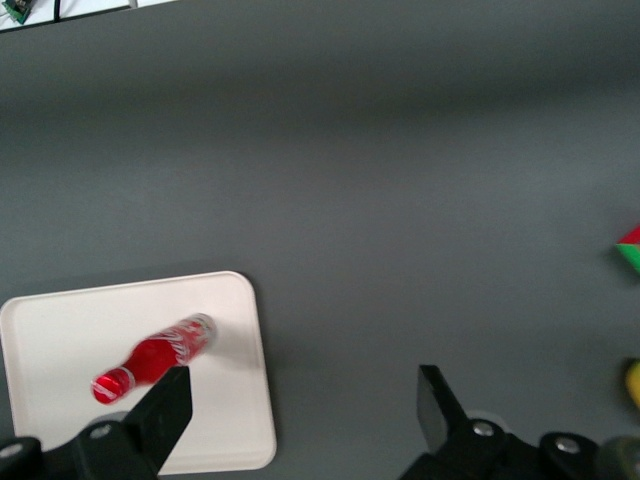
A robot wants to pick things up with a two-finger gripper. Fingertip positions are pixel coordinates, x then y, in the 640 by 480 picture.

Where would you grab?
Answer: [[104, 349], [156, 397]]

